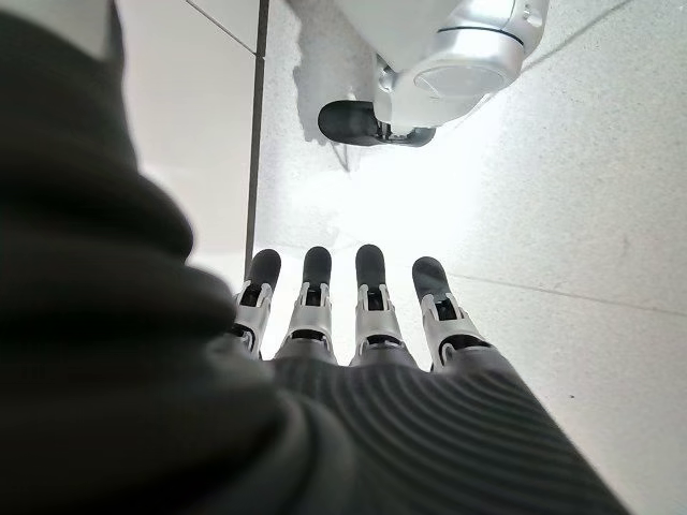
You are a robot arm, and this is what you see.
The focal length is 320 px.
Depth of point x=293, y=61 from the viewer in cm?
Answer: 46.6 centimetres
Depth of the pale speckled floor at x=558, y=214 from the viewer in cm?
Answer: 46.6 centimetres
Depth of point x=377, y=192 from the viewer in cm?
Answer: 50.0 centimetres
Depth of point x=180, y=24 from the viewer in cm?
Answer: 26.9 centimetres
